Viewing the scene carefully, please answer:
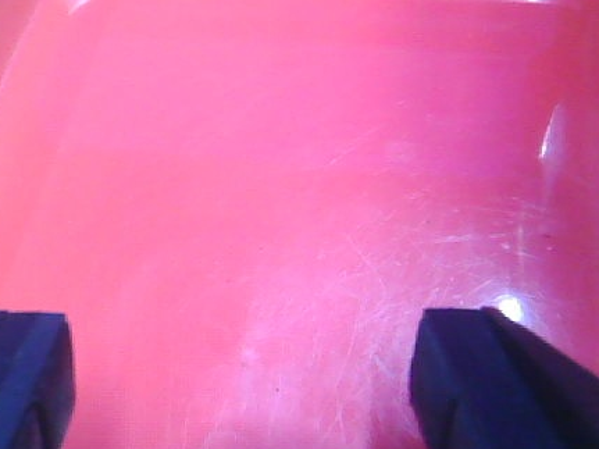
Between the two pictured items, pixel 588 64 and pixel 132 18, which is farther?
pixel 132 18

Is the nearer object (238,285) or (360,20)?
(238,285)

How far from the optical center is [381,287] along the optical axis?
0.605 ft

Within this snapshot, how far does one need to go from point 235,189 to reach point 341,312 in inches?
1.91

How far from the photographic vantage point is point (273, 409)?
0.569 feet

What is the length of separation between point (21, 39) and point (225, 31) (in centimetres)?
7.5

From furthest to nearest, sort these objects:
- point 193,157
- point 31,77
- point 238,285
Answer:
point 31,77
point 193,157
point 238,285

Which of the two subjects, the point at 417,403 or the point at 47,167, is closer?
the point at 417,403

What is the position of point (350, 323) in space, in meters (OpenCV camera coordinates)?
(0.013, 0.025, 0.181)

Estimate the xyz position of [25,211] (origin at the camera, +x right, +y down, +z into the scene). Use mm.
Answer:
(-84, -4, 206)

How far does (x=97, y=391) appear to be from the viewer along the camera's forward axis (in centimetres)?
17.9

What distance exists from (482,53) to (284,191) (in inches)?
2.99

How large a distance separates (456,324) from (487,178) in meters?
0.096

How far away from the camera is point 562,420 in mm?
88

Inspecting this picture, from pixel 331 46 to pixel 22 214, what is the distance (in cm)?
11.1

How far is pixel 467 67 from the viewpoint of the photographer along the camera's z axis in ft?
0.697

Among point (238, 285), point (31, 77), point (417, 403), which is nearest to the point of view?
point (417, 403)

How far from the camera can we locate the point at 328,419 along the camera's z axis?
0.171 meters

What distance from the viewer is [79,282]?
19.4cm

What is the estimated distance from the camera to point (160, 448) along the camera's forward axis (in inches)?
6.76

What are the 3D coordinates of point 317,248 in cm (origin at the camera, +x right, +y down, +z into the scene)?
(0.5, 0.6, 19.1)

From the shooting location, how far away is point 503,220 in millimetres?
189
